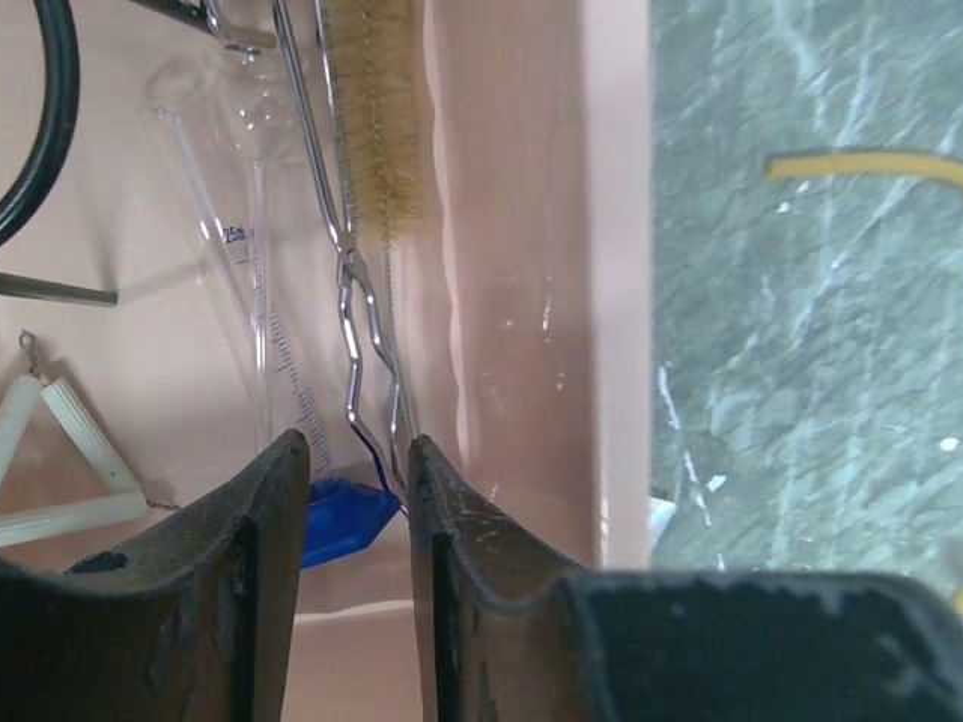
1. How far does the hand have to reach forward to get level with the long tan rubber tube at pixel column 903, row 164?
Around 14.6 cm.
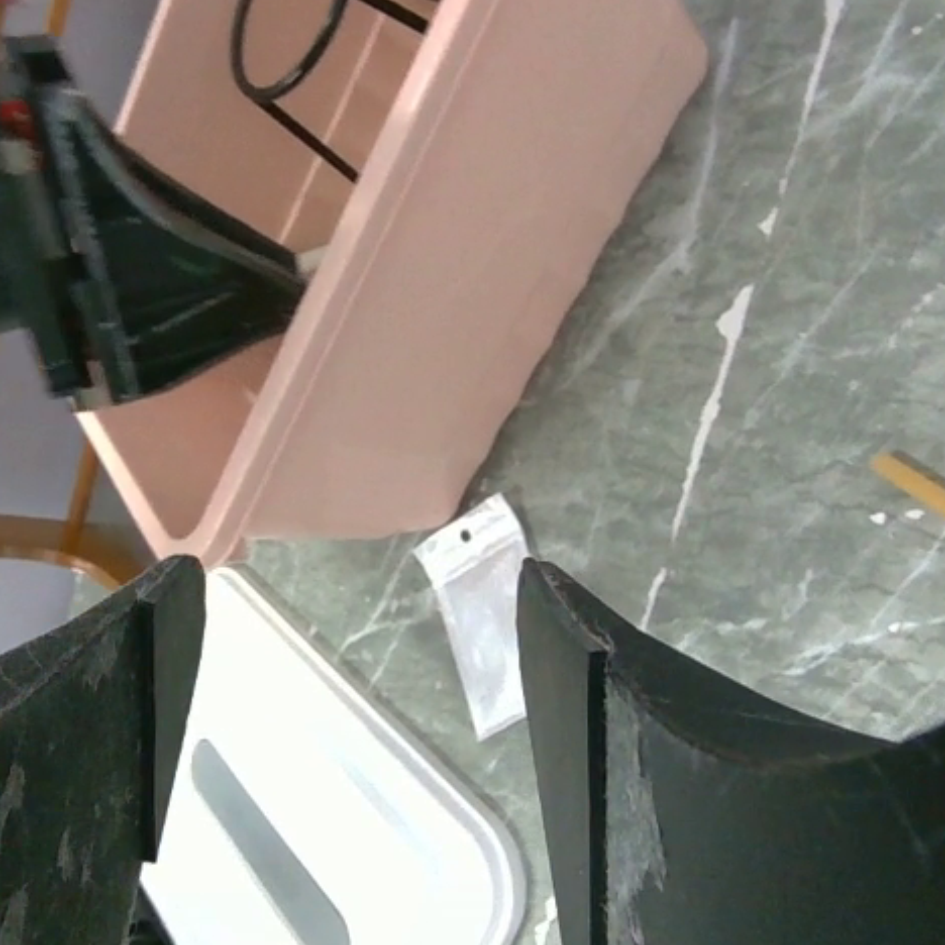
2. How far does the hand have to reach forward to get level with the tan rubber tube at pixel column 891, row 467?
Around 10.1 cm.
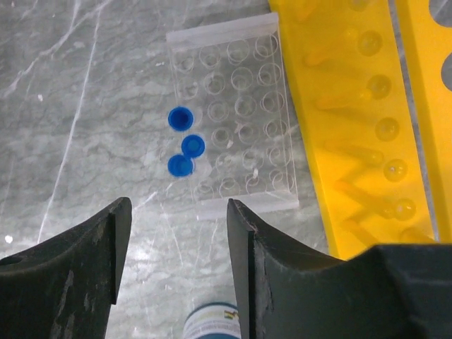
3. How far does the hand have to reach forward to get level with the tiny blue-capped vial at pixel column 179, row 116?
Around 4.3 cm.
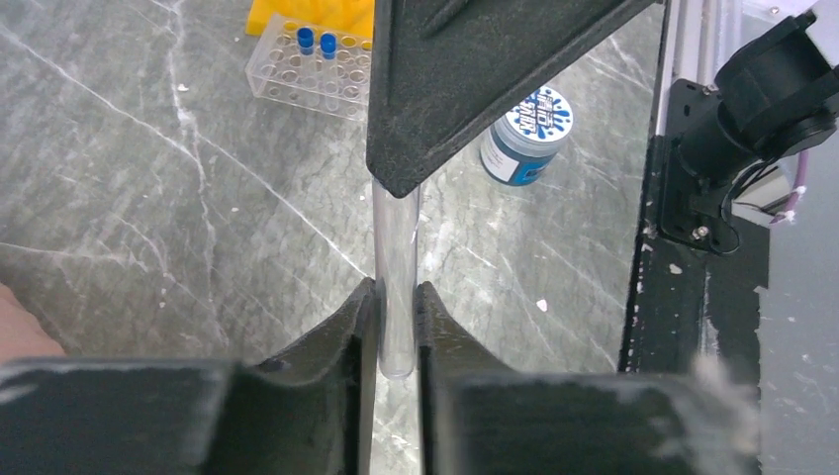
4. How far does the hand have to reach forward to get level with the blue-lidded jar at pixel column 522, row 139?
Around 19.9 cm.
